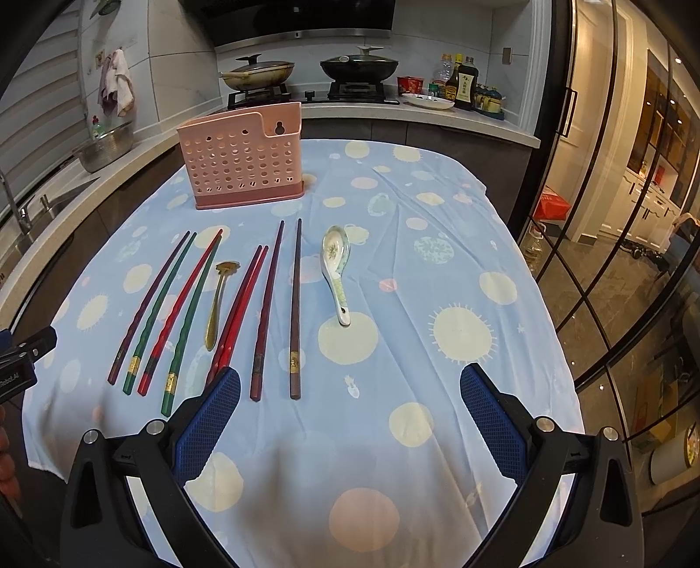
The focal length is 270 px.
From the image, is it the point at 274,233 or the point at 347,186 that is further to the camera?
the point at 347,186

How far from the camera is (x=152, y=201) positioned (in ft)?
1.367

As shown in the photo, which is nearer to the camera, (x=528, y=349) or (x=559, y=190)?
(x=528, y=349)

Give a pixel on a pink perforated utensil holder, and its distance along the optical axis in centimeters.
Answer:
(243,160), 33.4 centimeters

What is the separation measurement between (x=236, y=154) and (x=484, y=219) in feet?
1.255

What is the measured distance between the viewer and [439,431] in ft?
0.577

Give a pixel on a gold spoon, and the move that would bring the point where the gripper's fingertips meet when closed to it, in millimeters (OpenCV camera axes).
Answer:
[212, 329], offset (-132, -3, 101)

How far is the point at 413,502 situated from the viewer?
140mm

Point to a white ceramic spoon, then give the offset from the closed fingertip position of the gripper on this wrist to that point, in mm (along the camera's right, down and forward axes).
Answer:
(337,267), offset (-16, -65, 157)

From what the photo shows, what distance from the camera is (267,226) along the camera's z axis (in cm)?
34.3

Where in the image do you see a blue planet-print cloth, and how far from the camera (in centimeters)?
[438,271], 29.2 centimeters

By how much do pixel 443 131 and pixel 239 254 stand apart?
82.7 centimetres

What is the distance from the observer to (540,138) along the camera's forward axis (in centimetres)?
73.5

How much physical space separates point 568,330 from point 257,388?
154.9 cm

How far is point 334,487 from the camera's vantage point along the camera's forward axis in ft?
0.487

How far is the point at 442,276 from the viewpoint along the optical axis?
0.941ft

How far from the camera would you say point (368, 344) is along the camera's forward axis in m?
0.228

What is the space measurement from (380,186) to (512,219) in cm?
90.1

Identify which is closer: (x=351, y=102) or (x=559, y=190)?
(x=351, y=102)

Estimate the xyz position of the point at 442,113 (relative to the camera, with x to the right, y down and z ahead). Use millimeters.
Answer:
(312, -616, 741)

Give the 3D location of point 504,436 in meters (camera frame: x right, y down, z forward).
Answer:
(0.051, 0.048, 0.072)
